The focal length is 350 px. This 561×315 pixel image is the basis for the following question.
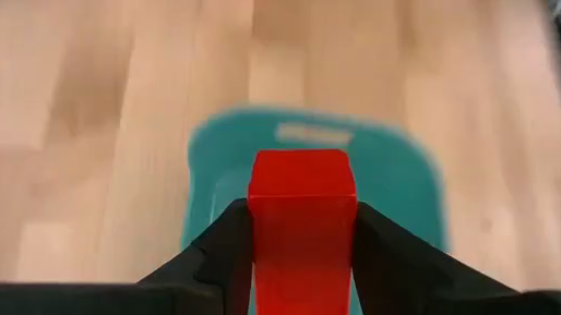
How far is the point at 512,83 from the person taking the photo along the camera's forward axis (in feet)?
1.189

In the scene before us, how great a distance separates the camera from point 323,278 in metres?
0.099

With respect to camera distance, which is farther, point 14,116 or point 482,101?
point 482,101

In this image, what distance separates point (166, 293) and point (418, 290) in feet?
0.151

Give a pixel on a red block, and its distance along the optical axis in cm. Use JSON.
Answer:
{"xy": [300, 233], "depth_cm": 9.4}

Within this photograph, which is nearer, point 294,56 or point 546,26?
point 294,56

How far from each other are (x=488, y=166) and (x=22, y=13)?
419mm

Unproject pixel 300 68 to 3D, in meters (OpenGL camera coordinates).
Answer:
(0.018, 0.080, -0.314)

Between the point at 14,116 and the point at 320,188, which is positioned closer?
the point at 320,188

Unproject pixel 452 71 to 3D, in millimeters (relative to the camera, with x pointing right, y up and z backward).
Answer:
(169, 85, -350)

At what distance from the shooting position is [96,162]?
0.251 metres

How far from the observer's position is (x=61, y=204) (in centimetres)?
23.8

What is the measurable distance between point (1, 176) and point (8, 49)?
102 millimetres

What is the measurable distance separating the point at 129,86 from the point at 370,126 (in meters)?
0.188

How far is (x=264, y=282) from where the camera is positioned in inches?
3.95

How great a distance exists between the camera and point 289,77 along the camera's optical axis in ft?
1.012

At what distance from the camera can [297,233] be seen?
0.308ft

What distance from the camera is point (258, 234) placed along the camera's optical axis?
0.309ft
